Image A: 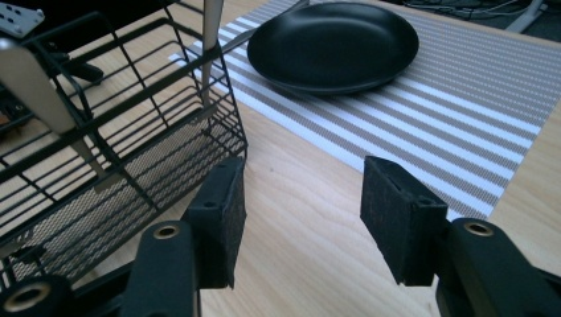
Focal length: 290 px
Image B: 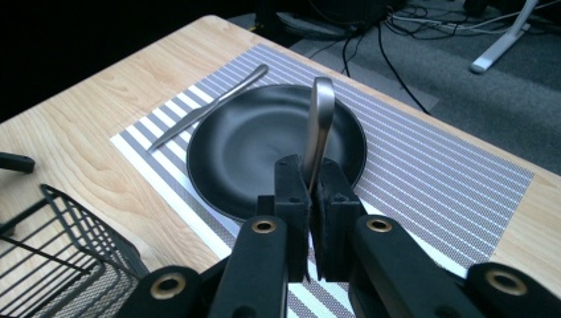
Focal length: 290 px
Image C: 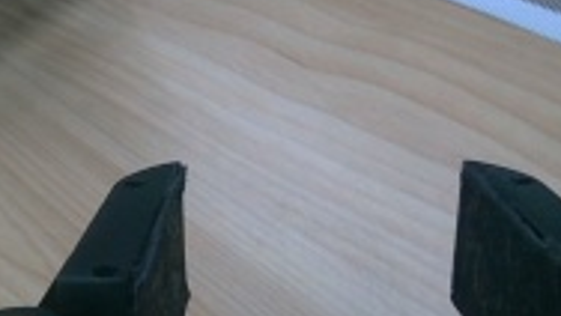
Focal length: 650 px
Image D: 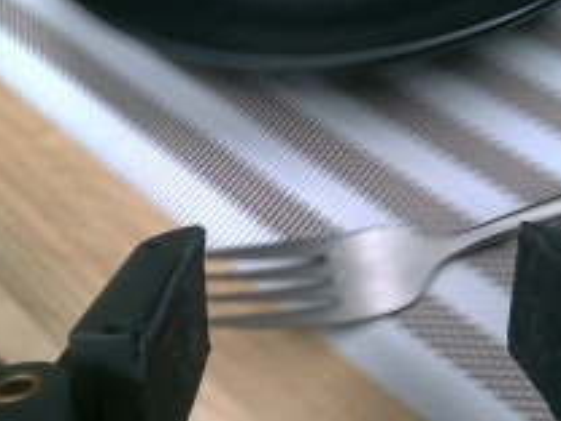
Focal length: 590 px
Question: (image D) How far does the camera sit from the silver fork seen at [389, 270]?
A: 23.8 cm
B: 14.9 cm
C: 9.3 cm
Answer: B

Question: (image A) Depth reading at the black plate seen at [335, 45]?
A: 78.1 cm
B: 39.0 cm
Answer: B

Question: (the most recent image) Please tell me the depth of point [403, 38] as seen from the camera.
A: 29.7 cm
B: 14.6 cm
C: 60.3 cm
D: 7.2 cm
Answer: B

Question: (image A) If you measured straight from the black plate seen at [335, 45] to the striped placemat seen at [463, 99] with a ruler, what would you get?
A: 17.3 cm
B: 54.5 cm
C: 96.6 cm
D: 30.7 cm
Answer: A

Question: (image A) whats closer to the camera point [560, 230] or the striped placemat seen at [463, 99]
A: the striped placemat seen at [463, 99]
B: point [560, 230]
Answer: B

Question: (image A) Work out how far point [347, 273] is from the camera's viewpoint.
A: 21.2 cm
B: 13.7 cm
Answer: A

